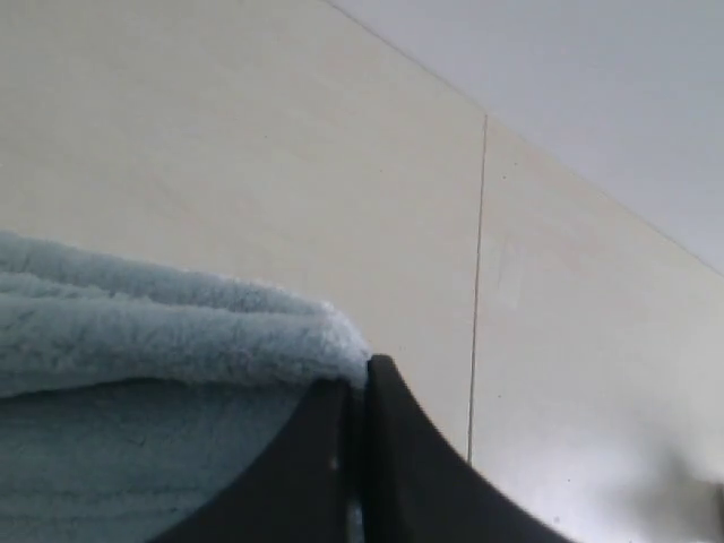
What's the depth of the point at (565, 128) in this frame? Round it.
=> about 0.63 m
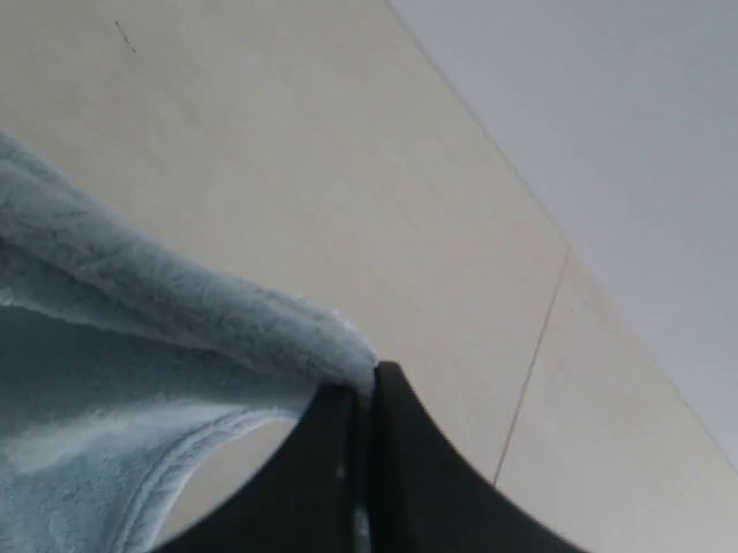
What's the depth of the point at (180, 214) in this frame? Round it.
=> about 0.39 m
